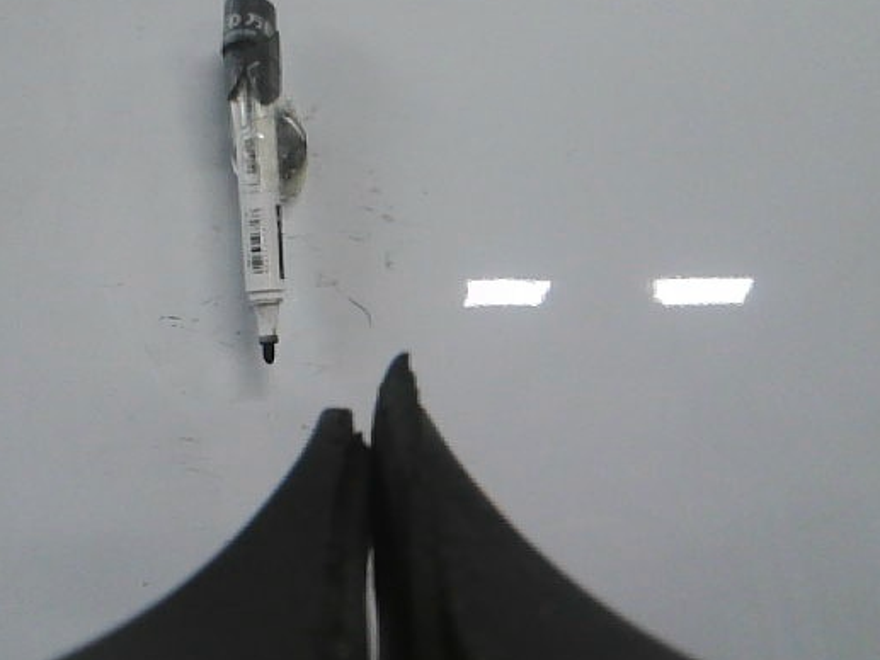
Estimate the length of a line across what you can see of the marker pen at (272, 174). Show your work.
Actual size: about 2.9 cm
Edges: (234, 178), (306, 171)
Size in the image = sqrt((306 - 234)^2 + (178 - 171)^2) = 72 px
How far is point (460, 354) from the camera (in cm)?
32.1
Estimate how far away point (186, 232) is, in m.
0.329
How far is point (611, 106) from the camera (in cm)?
32.5
